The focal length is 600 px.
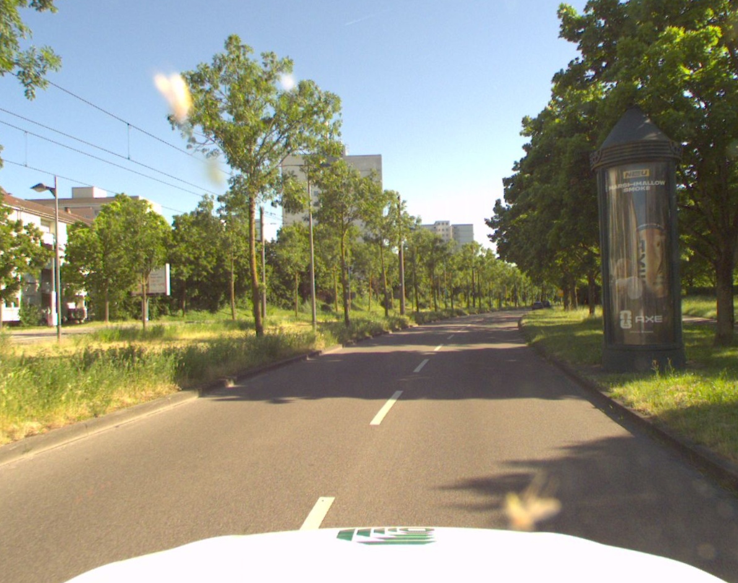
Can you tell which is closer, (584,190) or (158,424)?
(158,424)

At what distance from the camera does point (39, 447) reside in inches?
252

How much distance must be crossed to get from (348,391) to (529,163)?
31.6 ft

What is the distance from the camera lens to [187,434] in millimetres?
7176

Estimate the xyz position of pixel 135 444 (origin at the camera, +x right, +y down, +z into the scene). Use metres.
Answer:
(-2.61, 1.69, 6.74)

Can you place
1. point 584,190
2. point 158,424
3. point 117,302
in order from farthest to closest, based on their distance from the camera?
point 117,302 → point 584,190 → point 158,424

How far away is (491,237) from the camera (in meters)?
47.6

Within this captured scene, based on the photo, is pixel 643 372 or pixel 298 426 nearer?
pixel 298 426

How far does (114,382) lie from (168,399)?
2.78ft

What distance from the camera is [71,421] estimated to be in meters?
7.27

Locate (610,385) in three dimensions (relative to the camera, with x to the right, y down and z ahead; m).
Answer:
(3.88, 1.48, 9.53)

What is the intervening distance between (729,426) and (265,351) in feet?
35.1

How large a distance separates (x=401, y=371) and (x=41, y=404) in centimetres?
788

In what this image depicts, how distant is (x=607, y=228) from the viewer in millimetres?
11780

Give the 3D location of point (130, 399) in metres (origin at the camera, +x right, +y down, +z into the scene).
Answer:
(-3.36, 1.51, 8.50)

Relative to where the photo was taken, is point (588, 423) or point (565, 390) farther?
point (565, 390)

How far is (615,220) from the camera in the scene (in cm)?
1122

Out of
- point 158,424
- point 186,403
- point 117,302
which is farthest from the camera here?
point 117,302

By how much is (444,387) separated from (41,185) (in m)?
18.9

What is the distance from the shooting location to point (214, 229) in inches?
1446

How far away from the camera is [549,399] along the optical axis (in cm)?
940

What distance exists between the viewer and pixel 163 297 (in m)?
59.8

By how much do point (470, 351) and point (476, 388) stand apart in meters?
7.93
